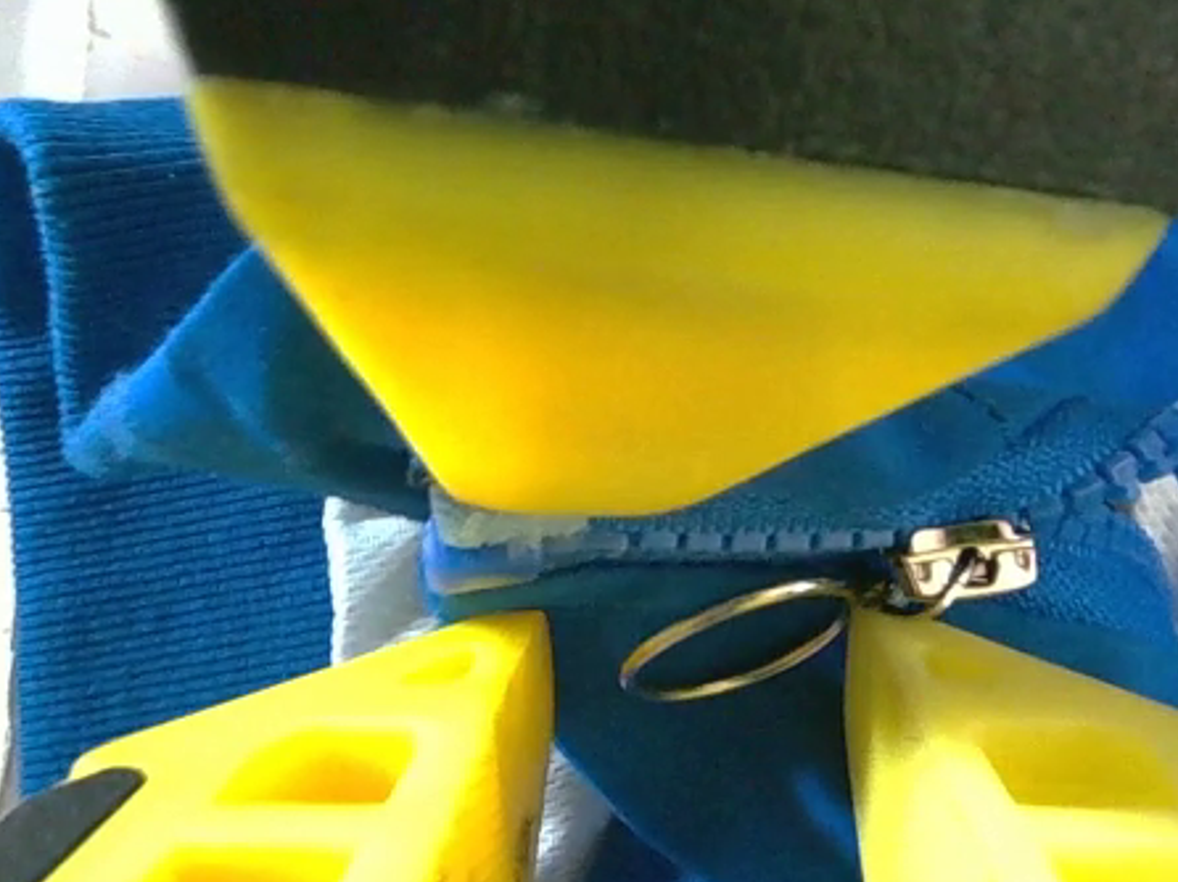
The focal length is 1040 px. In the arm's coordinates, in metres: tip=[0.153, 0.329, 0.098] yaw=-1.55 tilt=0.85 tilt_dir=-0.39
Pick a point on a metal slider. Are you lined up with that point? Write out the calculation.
Metal slider: pixel (962, 563)
Spot straight below the gripper: (701, 664)
Error right in the image: about 0.017 m
Error up in the image: about 0.009 m
Image right, in the arm's axes = (cos(yaw), sin(yaw)) = (cos(-1.55), sin(-1.55)) = (0.021, -1.000)
Image up, in the arm's axes = (-sin(yaw), cos(yaw)) = (1.000, 0.021)
Move = error right * image right + error up * image up = 0.017 * (0.021, -1.000) + 0.009 * (1.000, 0.021) = (0.009, -0.017) m
New position = tip + move = (0.153, 0.329) + (0.009, -0.017) = (0.162, 0.312) m
Distance to move = sqrt(0.009^2 + (-0.017)^2) = 0.019 m
Lined up (within 0.02 m)? 0.019 < 0.02, so yes
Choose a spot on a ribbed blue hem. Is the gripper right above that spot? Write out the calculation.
Ribbed blue hem: pixel (112, 558)
Spot straight below the gripper: (701, 664)
Error right in the image: about -0.055 m
Error up in the image: about 0.010 m
Image right, in the arm's axes = (cos(yaw), sin(yaw)) = (cos(-1.55), sin(-1.55)) = (0.021, -1.000)
Image up, in the arm's axes = (-sin(yaw), cos(yaw)) = (1.000, 0.021)
Move = error right * image right + error up * image up = -0.055 * (0.021, -1.000) + 0.010 * (1.000, 0.021) = (0.009, 0.055) m
New position = tip + move = (0.153, 0.329) + (0.009, 0.055) = (0.162, 0.384) m
Distance to move = sqrt(0.009^2 + 0.055^2) = 0.056 m
Lined up (within 0.02 m)? 0.056 >= 0.02, so no
